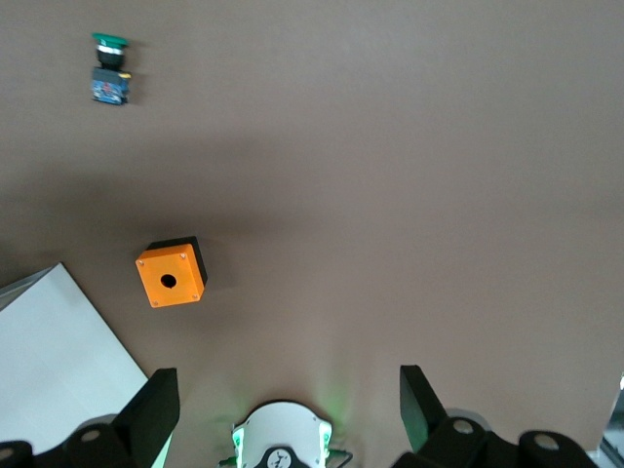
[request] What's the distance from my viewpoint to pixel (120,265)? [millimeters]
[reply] It's 581 millimeters away.
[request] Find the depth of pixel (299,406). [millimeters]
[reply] I'd estimate 704 millimeters.
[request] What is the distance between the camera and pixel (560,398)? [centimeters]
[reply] The depth is 75.2 centimeters.
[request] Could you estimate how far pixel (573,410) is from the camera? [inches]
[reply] I'd say 30.2 inches.
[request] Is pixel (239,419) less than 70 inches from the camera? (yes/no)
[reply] yes
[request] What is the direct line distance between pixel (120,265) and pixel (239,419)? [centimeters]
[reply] Close to 37.0 centimeters.
